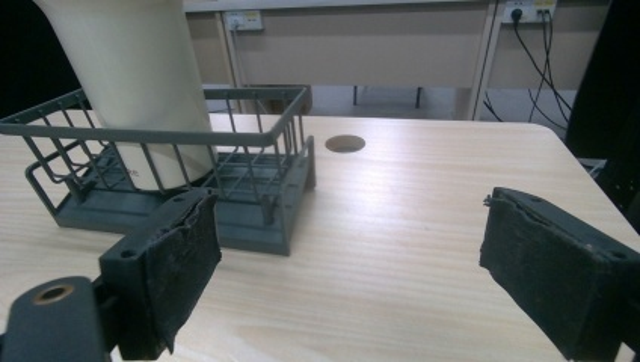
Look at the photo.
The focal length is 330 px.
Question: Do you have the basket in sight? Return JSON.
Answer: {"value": true}

